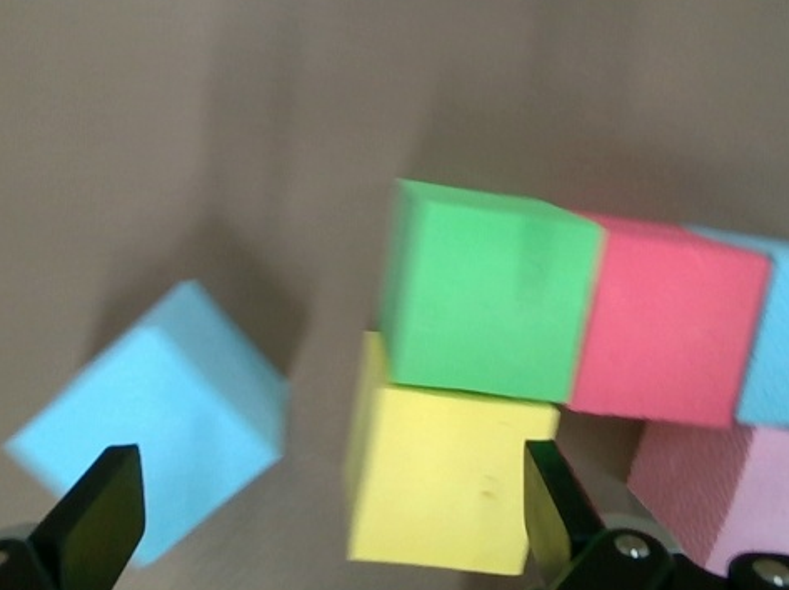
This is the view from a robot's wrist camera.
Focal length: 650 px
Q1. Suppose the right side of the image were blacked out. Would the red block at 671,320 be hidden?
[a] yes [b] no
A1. a

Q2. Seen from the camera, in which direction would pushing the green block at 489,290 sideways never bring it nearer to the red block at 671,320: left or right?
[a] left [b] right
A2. a

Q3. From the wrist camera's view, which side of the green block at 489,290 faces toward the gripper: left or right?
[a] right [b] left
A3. b

